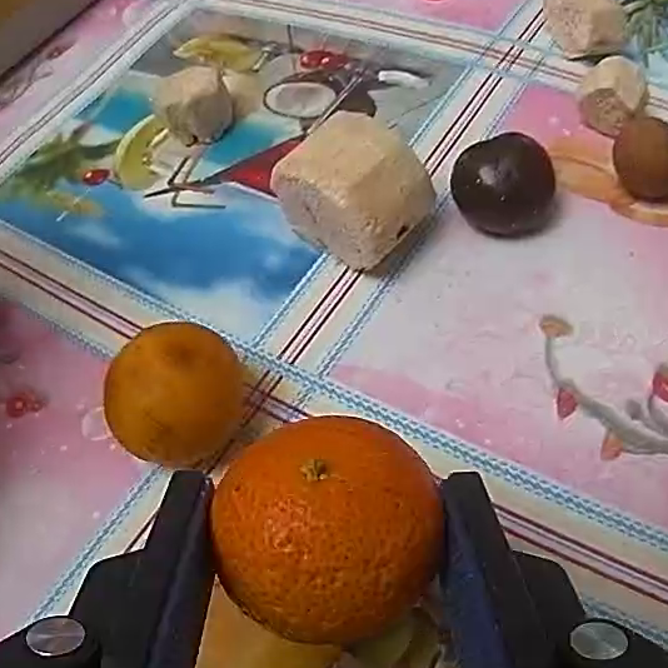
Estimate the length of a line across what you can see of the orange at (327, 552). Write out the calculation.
Actual size ~ 3.4 cm
Edge pixels: (327, 415), (327, 646)
Size in the image = 646 - 415 = 231 px
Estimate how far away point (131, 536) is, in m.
0.165
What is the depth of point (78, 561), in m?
0.161
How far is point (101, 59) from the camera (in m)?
0.295
